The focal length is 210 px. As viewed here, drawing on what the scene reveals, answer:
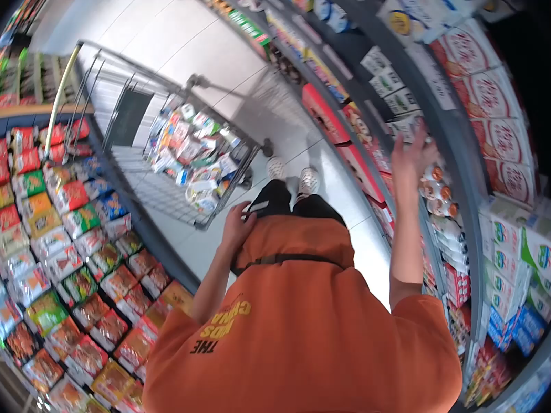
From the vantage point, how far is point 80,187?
3.540ft

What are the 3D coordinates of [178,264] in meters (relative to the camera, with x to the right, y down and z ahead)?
(-0.834, 0.496, 1.653)

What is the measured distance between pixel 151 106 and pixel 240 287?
88.0cm

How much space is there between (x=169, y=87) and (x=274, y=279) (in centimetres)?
95.9

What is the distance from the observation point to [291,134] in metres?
1.272

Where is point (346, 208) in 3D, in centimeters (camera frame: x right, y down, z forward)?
(49.0, 1.0, 141.1)

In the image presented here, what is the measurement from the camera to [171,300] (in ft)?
4.352

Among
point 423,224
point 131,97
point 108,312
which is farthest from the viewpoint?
point 108,312

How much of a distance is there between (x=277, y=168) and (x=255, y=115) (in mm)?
368

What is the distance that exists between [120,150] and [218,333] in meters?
1.934

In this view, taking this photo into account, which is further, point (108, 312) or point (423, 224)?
point (108, 312)

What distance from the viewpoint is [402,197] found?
35.9 cm

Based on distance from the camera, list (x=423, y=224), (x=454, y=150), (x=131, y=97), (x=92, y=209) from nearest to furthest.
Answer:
(x=454, y=150) → (x=423, y=224) → (x=131, y=97) → (x=92, y=209)

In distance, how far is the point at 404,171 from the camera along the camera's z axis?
0.348 metres

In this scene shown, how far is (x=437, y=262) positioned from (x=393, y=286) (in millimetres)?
364

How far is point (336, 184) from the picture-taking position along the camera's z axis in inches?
53.17

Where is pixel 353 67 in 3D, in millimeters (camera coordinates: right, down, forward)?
(204, -362, 442)

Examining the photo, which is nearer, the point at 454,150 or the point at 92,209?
the point at 454,150

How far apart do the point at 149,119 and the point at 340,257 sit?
953 millimetres

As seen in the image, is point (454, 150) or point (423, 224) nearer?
point (454, 150)

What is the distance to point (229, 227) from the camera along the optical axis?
52.6cm

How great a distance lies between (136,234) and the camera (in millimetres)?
1431

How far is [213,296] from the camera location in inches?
16.93
